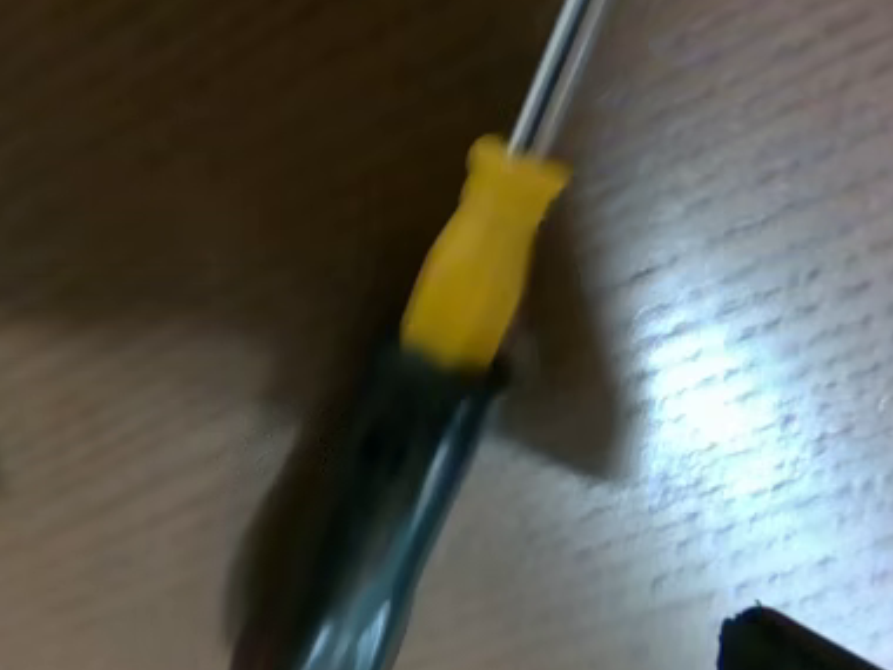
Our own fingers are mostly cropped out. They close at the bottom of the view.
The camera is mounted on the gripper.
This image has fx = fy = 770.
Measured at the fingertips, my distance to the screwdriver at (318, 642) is 8 mm.
